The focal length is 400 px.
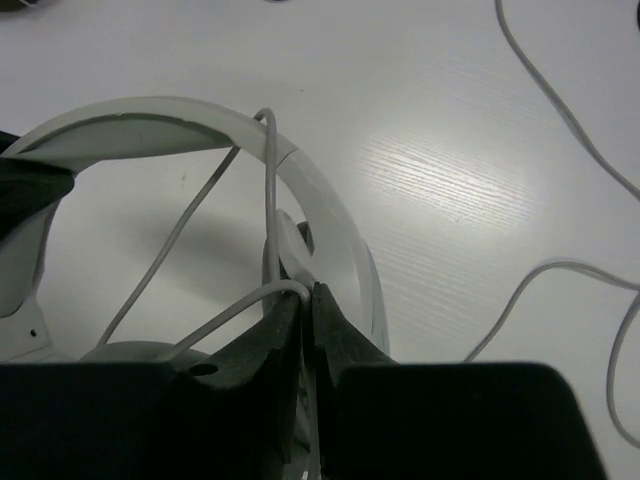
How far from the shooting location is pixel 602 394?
1.110ft

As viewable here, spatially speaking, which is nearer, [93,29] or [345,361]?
[345,361]

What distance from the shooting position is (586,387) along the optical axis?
0.339 meters

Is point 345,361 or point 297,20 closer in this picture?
point 345,361

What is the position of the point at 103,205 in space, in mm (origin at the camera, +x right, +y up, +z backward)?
(-199, 34, -357)

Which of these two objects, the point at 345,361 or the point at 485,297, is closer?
the point at 345,361

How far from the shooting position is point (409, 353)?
344mm

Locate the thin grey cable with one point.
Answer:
(270, 200)

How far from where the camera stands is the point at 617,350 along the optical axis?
1.115 ft

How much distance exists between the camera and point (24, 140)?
161 mm

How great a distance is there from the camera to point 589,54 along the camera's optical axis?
35.3cm

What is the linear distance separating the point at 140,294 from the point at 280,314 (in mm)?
287

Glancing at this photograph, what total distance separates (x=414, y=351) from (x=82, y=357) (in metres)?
0.294

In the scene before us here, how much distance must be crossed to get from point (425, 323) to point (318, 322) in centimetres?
26.3

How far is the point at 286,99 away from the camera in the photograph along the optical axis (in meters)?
0.358

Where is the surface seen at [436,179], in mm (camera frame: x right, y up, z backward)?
(102, 56, -351)

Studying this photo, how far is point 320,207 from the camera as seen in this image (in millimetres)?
170

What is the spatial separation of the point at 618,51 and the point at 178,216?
0.424 m
